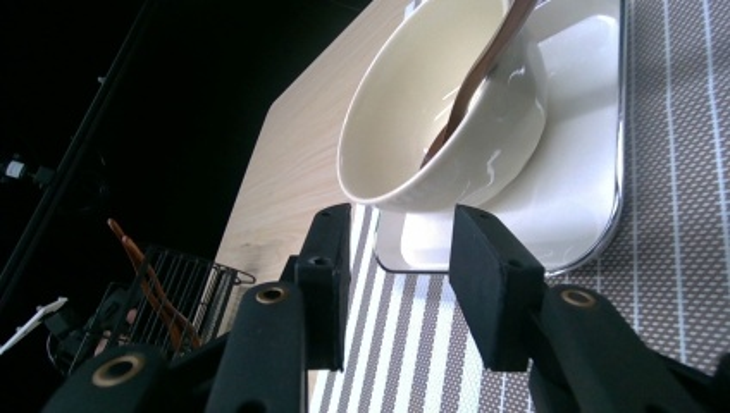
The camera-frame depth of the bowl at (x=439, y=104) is 24 centimetres.
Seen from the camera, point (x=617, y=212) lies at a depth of 14 centimetres.
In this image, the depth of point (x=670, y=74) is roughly 15 centimetres.
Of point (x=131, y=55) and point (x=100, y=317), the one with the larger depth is point (x=131, y=55).
